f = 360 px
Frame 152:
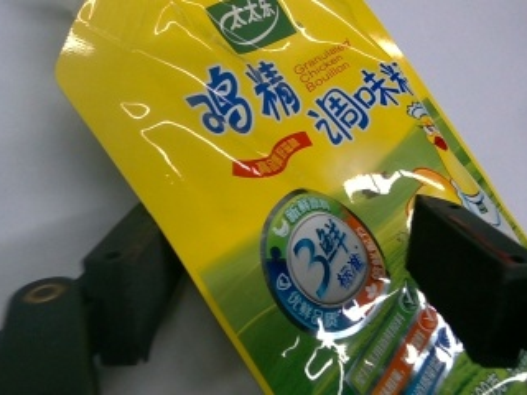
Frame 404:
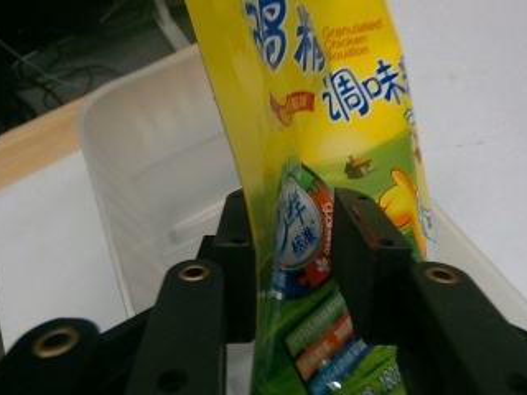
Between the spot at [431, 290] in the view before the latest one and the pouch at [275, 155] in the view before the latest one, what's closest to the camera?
spot at [431, 290] in the view before the latest one

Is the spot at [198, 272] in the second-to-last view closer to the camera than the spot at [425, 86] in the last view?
Yes

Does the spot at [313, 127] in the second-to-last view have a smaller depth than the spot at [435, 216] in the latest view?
Yes

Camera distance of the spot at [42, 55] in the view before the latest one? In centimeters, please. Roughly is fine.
10

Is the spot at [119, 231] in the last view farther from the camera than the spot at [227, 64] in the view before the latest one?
Yes

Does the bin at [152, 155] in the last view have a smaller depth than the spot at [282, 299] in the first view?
No

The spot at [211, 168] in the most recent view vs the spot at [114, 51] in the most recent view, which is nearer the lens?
spot at [211, 168] in the most recent view

